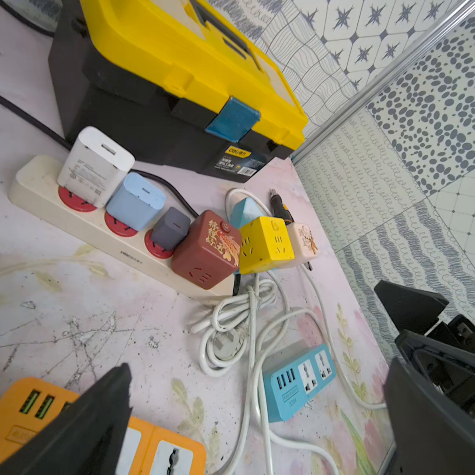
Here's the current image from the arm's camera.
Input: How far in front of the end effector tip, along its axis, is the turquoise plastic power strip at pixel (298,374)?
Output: 7.1 inches
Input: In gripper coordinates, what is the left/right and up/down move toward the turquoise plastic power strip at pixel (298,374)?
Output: 2.1 inches to the right; 9.5 inches down
